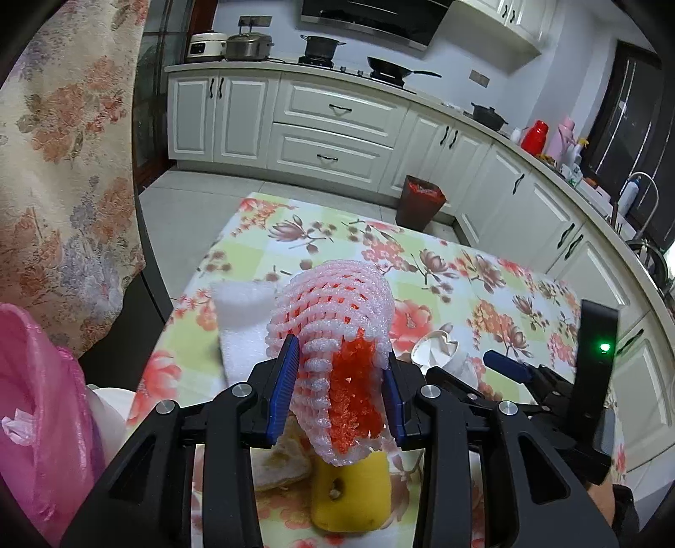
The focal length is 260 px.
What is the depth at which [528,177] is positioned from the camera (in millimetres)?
984

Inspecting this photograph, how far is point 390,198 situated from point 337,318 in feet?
5.572

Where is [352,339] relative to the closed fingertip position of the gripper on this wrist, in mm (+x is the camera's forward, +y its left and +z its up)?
(-30, -6, 11)

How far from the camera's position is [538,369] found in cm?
18.7

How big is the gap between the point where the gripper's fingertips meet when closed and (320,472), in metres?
0.100

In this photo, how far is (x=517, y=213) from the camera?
107.0 centimetres

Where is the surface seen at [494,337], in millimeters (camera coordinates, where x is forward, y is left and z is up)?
(305, -214, -81)

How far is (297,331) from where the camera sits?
119 millimetres

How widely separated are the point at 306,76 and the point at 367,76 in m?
0.388

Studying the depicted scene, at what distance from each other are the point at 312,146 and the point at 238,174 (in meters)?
0.545

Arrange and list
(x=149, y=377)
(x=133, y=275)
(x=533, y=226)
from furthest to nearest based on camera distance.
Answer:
(x=533, y=226) → (x=133, y=275) → (x=149, y=377)

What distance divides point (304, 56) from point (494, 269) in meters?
1.599

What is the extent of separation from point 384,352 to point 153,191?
5.991ft

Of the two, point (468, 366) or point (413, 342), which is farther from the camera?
point (413, 342)

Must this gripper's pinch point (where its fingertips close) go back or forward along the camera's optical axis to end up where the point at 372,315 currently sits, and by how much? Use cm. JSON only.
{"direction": "back", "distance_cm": 1.9}

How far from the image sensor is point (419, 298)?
1.057ft

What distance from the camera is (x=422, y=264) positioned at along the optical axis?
373mm

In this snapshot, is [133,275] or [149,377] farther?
[133,275]

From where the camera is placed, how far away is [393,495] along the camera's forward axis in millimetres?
157

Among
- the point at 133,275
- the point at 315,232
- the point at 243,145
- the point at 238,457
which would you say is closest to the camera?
the point at 238,457

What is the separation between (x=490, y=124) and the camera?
127.0 centimetres

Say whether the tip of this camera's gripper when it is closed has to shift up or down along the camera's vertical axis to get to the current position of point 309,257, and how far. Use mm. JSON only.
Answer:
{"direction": "up", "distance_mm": 61}

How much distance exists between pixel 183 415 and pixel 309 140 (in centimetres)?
158.7

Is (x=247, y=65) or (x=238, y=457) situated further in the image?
(x=247, y=65)

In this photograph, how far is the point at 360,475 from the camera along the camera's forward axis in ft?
0.474

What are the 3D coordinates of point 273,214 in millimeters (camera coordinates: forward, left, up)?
(370, 97, 95)

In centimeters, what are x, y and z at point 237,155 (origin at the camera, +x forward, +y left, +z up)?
(145.2, 65.5, 79.1)
